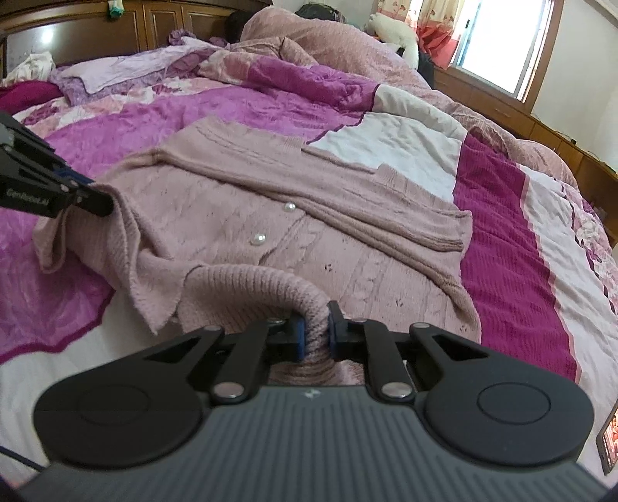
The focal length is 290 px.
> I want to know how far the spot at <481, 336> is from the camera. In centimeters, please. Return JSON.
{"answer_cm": 23.1}
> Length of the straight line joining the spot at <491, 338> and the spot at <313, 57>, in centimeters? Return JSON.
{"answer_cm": 111.9}
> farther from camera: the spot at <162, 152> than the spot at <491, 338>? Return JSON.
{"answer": true}
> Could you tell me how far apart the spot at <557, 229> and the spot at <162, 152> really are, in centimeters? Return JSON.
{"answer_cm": 80.0}
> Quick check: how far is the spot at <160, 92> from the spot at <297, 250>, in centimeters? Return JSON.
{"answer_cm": 70.0}
